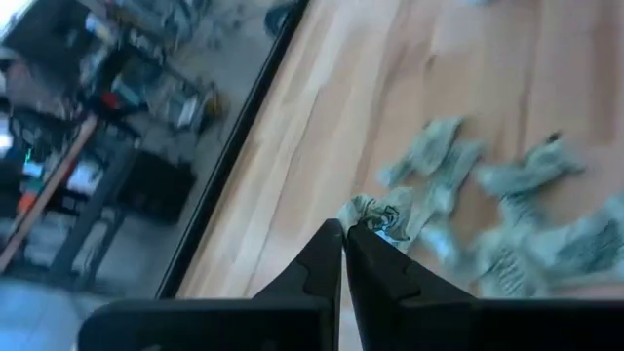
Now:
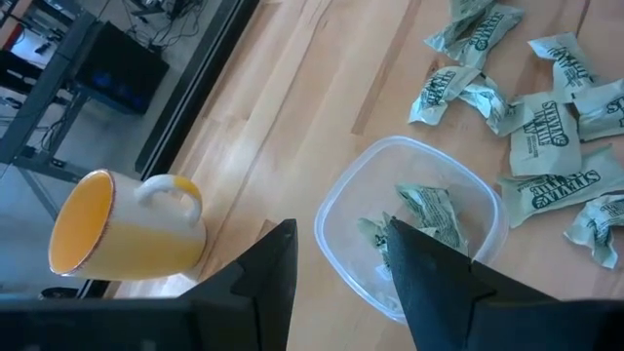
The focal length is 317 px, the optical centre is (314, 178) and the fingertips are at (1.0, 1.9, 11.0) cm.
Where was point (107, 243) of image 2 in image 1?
out of view
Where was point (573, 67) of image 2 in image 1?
[519, 207]
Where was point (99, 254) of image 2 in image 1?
out of view
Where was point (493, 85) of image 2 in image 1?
[448, 227]
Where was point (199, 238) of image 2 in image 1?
out of view
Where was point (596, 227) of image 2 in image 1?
out of view
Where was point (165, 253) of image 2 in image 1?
out of view
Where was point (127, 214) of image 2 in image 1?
out of view
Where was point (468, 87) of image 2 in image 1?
[425, 228]
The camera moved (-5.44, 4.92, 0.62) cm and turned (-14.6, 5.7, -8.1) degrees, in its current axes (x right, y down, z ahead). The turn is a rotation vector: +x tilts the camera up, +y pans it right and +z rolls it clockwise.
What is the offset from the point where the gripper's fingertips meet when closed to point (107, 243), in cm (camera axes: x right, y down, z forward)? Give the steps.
Match in image 1: out of view, so can't triangulate
Estimated depth: about 22.3 cm
Right of the camera: about -14.8 cm
Down from the camera: about 4.6 cm
From the fingertips = (right, down, depth) - fingertips = (-14.8, 4.6, 22.3) - (1.0, 1.9, 11.0) = (-15.8, 2.7, 11.3) cm
Would the fingertips close on that exact spot? no
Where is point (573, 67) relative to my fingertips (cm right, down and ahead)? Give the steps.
Match in image 1: (519, 207)
Lens distortion: small
With the camera's turn undone = (519, 207) rotated by (14.6, -5.7, 8.1) degrees = (476, 152)
Disparity in x = 476 - 573 = -97 px
Pixels from centre = 476 - 314 = 162 px
Depth = (focal length * move right - pixels from centre * move ahead) / disparity = (317 * (-5.44) - 162 * 0.62) / (-97) = (-1724.48 - 100.44) / (-97) = -1824.92 / (-97) = 18.8 cm
Right of the camera: about 15.6 cm
Down from the camera: about -6.7 cm
From the fingertips = (right, down, depth) - fingertips = (15.6, -6.7, 18.8) - (1.0, 1.9, 11.0) = (14.6, -8.6, 7.8) cm
Would the fingertips close on that exact spot? no
